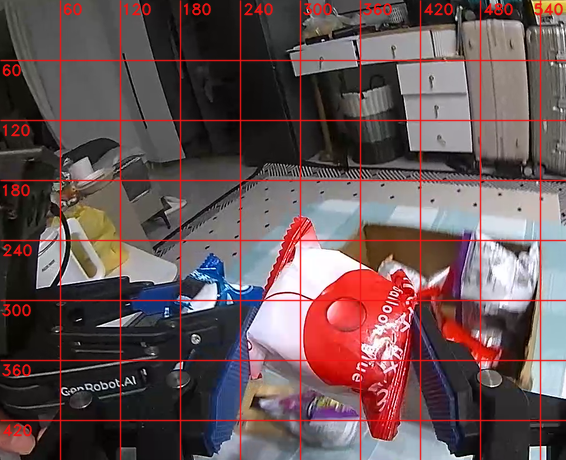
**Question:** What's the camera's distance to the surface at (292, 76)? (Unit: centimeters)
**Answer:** 225 cm from the camera.

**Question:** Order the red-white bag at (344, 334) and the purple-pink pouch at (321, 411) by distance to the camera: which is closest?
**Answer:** Closer: the red-white bag

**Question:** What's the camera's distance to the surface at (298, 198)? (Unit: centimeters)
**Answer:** Somewhere near 202 cm.

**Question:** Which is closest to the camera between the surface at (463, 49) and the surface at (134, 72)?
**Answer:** The surface at (463, 49) sits closer.

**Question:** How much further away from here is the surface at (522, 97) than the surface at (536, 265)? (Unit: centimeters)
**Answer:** Looks like 108 cm.

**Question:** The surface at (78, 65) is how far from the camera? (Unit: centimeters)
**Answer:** Close to 294 cm.

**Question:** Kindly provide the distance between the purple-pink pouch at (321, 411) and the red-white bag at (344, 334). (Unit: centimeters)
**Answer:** Somewhere around 22 cm.

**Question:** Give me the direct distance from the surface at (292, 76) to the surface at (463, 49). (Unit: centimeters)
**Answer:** Just about 121 cm.

